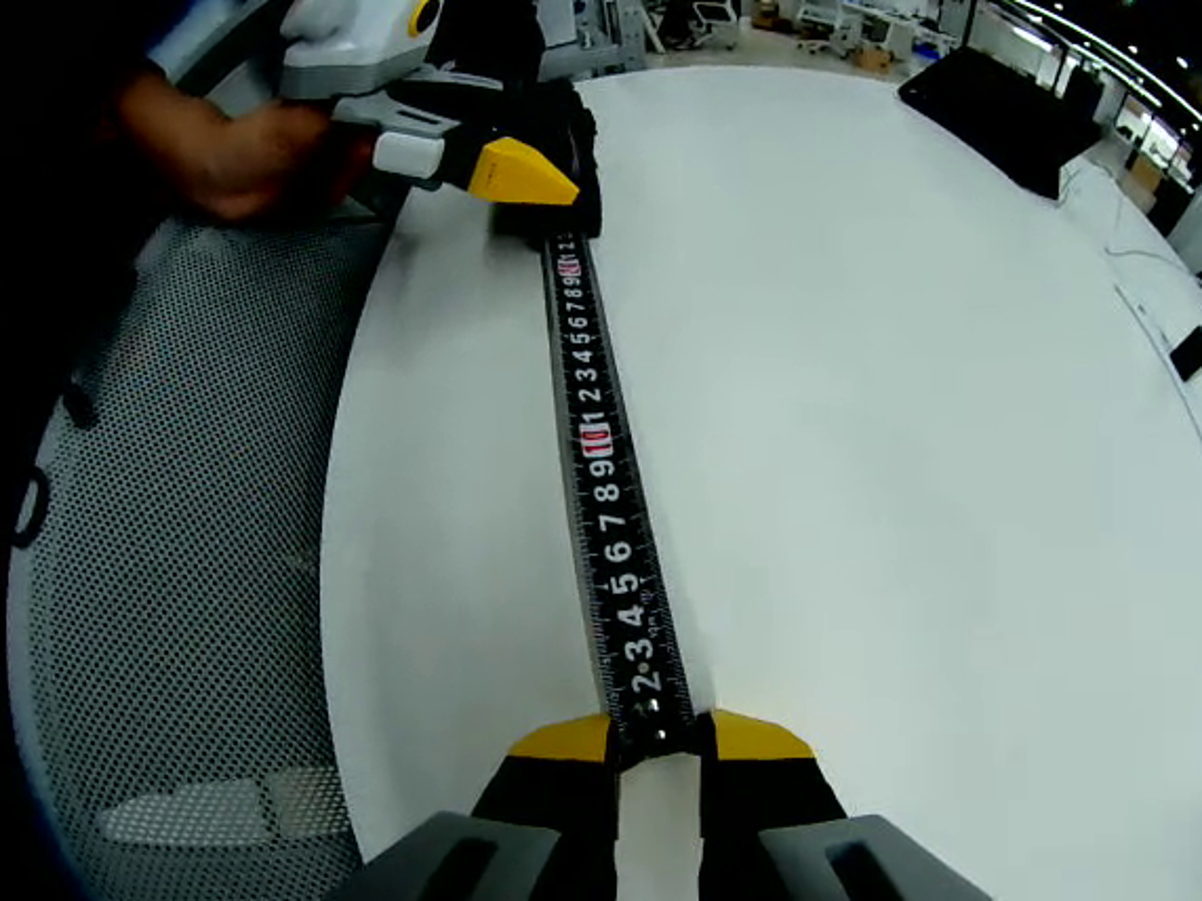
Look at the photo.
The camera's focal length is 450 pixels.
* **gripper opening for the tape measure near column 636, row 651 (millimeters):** 21
